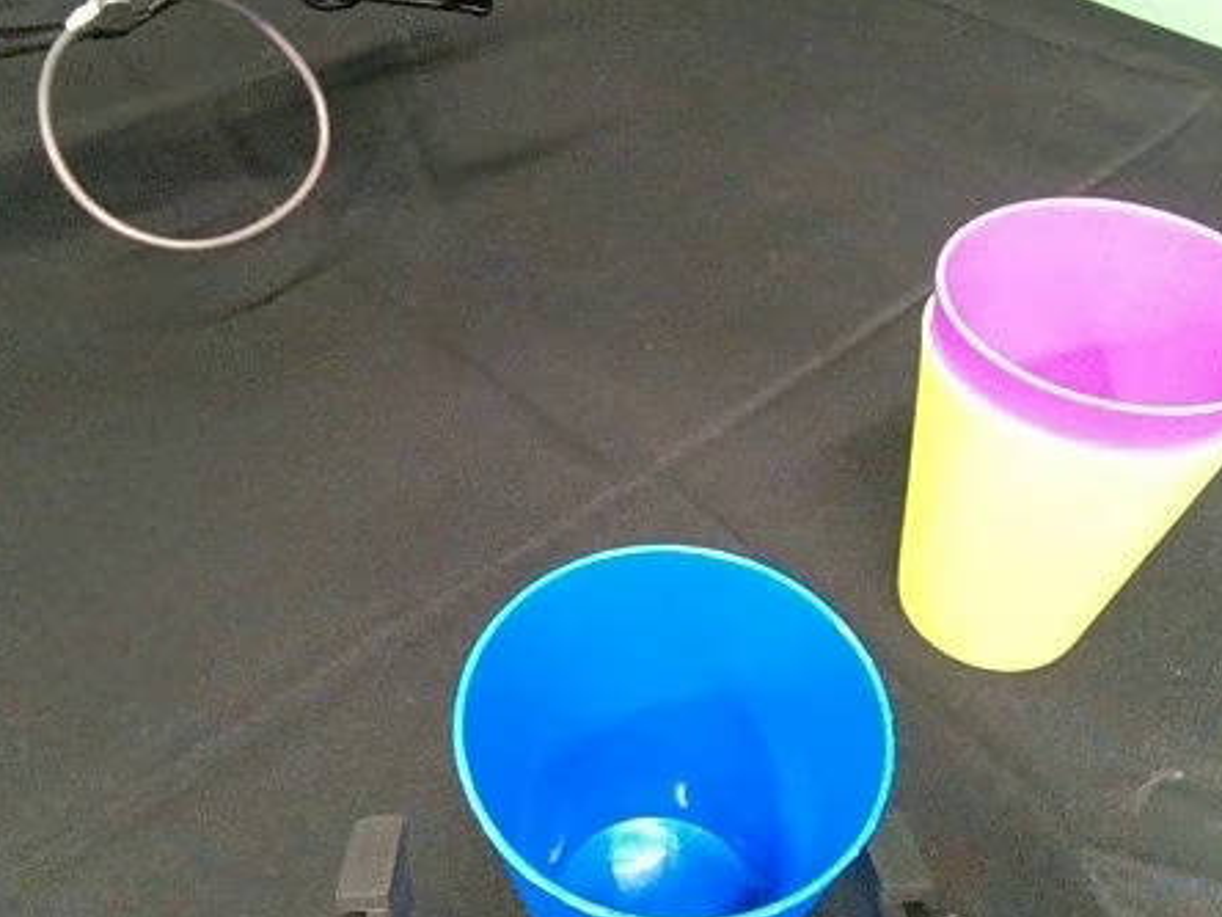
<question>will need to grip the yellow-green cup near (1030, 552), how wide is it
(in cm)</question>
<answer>6.3</answer>
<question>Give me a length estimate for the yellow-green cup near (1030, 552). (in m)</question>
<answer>0.098</answer>
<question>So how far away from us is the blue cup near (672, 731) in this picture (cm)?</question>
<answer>20.7</answer>
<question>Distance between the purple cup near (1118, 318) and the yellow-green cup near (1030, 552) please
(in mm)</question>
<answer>56</answer>
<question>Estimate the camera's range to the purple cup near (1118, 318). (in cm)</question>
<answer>22.8</answer>
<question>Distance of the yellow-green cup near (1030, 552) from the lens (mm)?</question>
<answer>215</answer>
